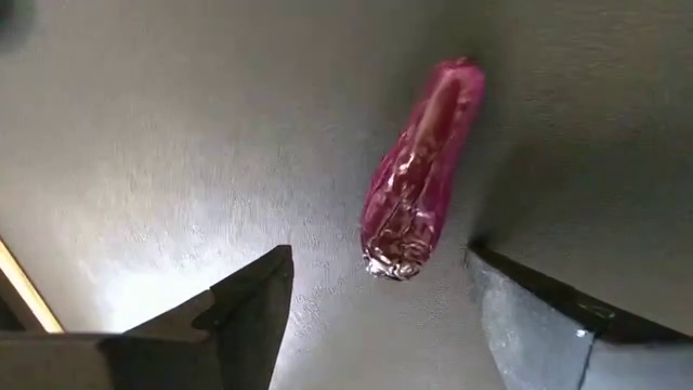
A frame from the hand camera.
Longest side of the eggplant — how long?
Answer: 5.4 cm.
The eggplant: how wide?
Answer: 1.6 cm.
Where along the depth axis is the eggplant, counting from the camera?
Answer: 8.3 cm.
